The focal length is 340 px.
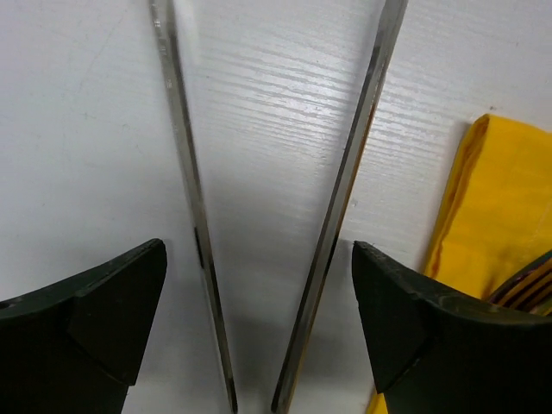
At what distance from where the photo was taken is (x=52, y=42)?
0.15 m

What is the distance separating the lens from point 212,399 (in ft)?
0.56

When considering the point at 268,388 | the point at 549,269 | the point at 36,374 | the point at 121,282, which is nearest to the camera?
the point at 36,374

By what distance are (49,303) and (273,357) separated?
115mm

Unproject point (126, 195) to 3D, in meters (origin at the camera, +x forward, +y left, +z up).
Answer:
(0.157, 0.066, 0.007)

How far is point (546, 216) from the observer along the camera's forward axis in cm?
14.8

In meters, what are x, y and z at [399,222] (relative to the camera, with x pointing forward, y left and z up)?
(0.156, -0.060, -0.006)

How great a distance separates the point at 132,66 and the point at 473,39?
0.492ft

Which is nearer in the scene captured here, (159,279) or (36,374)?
(36,374)

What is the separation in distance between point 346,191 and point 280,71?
0.06 metres

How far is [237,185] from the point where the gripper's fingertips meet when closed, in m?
0.03

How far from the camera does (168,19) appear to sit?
146 millimetres

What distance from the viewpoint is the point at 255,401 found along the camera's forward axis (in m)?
0.17

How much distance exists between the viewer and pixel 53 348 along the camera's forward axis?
0.07 m

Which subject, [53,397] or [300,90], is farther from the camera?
[300,90]

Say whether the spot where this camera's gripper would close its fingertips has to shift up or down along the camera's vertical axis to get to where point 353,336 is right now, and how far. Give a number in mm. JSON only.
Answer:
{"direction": "down", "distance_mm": 44}

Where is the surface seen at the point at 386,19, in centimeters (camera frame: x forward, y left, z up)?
(14.5, -5.1, 8.2)

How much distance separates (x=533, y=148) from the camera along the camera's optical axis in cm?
14.0

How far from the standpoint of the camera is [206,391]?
0.556 feet

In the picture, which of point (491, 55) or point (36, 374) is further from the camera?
point (491, 55)

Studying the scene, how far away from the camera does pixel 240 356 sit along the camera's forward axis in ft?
0.55

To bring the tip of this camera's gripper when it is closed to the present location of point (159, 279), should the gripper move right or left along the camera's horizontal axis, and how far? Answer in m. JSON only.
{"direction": "left", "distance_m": 0.041}

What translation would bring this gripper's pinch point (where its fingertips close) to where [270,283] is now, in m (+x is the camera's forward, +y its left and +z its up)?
(0.012, -0.006, -0.018)

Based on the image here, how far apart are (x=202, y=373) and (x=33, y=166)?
5.03 inches

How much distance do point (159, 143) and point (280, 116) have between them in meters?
0.06

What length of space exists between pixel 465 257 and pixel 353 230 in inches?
1.99

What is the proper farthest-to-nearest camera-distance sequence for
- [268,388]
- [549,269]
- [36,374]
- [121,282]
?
[268,388]
[549,269]
[121,282]
[36,374]
